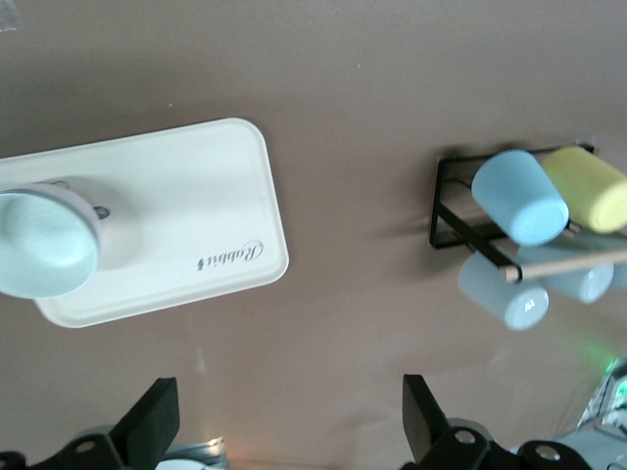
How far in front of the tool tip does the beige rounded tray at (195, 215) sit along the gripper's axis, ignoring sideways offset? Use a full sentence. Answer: In the gripper's forward direction, the gap from the tips to the beige rounded tray at (195, 215) measures 0.296 m.
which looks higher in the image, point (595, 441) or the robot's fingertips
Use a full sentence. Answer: In the image, the robot's fingertips appear higher than point (595, 441).
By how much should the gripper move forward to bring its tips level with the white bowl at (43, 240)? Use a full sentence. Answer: The axial distance from the jaws to the white bowl at (43, 240) is 0.253 m.
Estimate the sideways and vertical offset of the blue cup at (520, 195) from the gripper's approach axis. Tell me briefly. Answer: Go 0.209 m to the right and 0.087 m up.
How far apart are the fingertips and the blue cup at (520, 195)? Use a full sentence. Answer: The gap from the gripper tips to the blue cup at (520, 195) is around 0.311 m.
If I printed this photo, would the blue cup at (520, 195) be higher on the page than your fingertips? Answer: Yes.
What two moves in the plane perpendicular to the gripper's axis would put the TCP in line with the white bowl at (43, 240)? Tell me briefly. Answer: It's 0.290 m to the left and 0.039 m up.
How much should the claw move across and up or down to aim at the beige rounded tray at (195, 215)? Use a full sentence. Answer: Lining up the fingers on the beige rounded tray at (195, 215) means moving them 0.135 m to the left and 0.064 m up.
